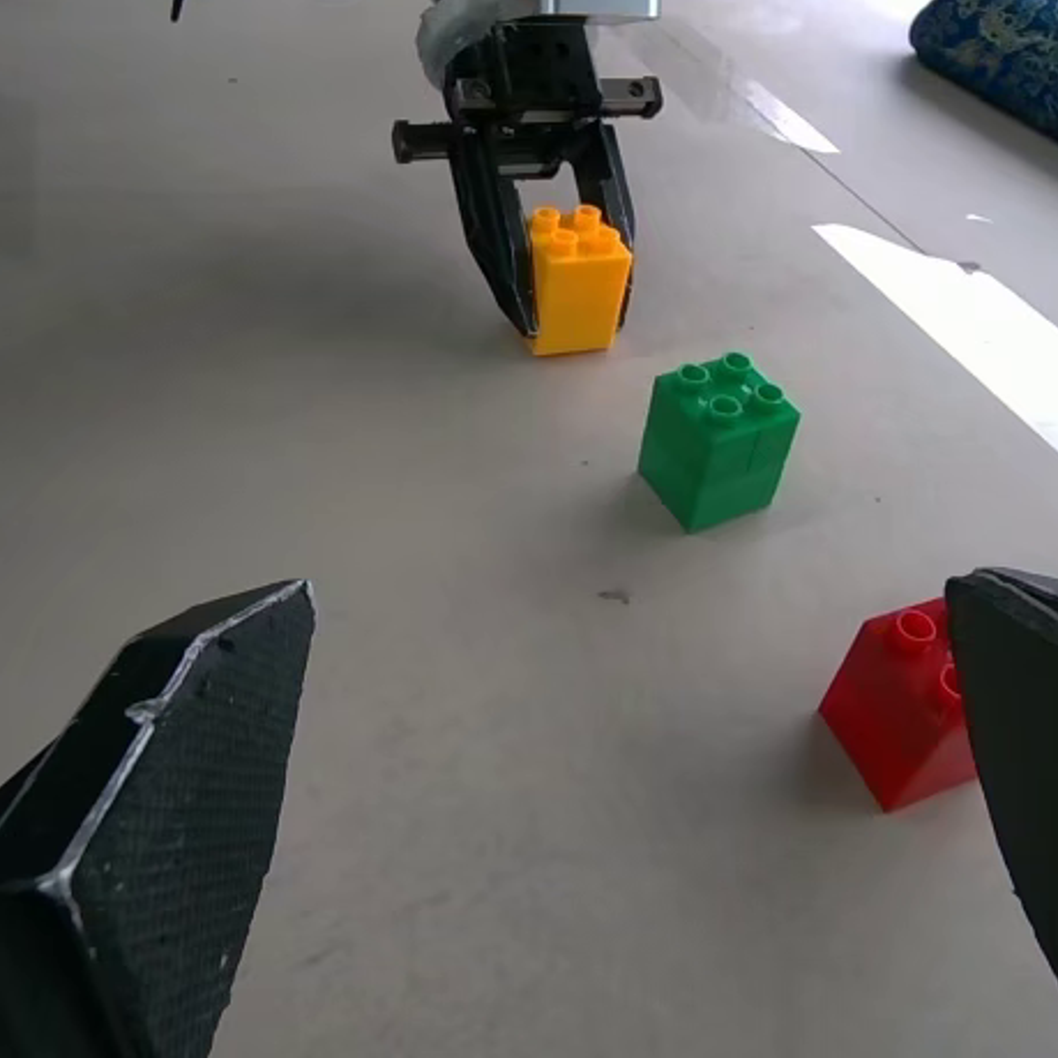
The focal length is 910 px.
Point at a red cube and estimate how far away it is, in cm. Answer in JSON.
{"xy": [902, 701], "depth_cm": 19.0}
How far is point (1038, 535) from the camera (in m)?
0.271
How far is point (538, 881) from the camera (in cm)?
18.8
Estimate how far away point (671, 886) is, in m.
0.189
